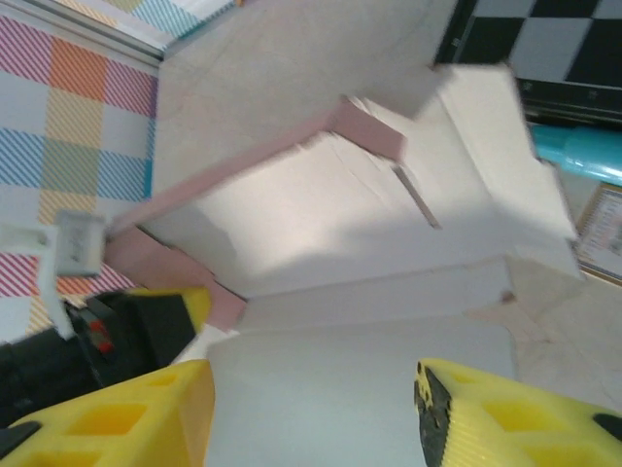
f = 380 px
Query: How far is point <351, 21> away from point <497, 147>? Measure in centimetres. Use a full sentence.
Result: The distance separating point <351, 21> and point <497, 147> is roughly 34 cm.
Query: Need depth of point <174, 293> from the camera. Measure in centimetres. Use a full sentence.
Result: Along the camera's viewing axis, point <174, 293> is 27 cm out.
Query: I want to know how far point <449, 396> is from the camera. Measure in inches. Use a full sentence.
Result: Point <449, 396> appears at a camera distance of 3 in.
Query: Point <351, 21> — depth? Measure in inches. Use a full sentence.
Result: Point <351, 21> has a depth from the camera of 17 in.
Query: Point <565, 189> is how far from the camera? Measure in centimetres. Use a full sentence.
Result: In camera coordinates, point <565, 189> has a depth of 28 cm.
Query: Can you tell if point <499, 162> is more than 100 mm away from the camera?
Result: yes
